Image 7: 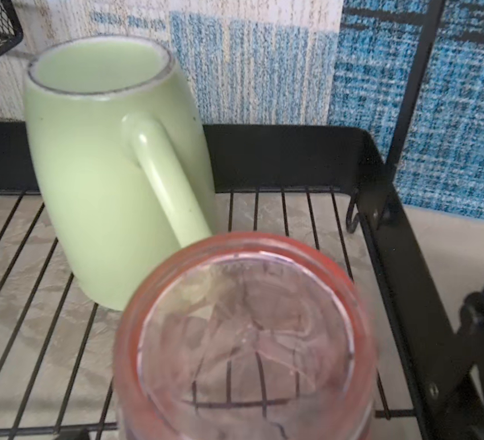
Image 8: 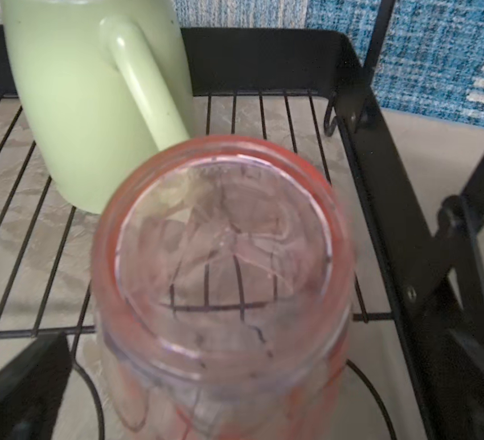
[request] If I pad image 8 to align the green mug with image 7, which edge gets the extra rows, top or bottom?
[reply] top
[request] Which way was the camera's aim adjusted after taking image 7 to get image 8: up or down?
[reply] down
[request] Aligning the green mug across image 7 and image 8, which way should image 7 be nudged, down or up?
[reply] up
